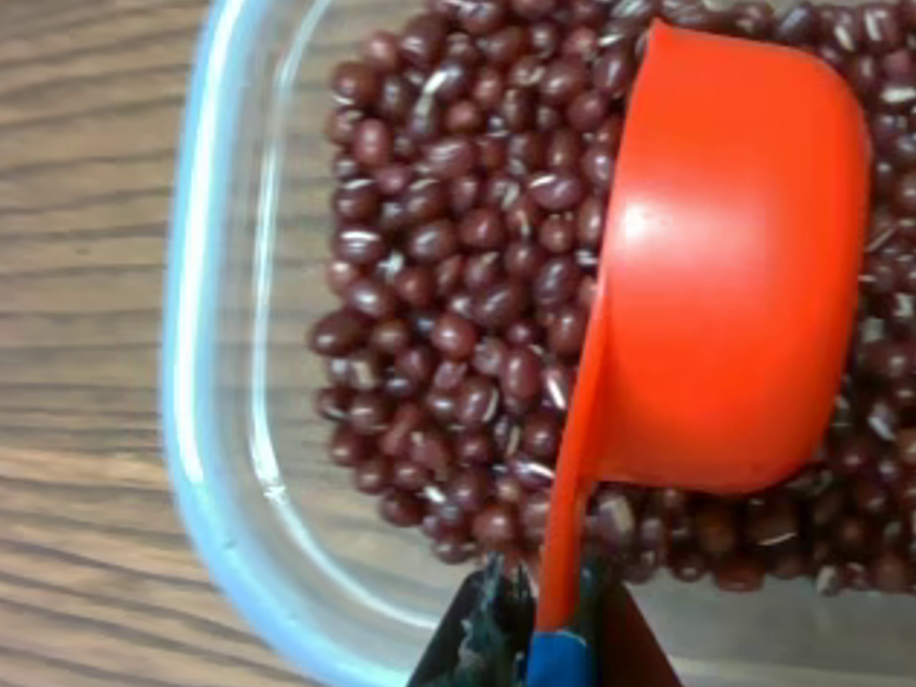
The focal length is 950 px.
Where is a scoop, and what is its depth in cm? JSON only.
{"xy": [731, 256], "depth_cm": 9.9}
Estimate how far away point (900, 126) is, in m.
0.14
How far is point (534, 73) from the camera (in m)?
0.14
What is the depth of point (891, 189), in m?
0.14
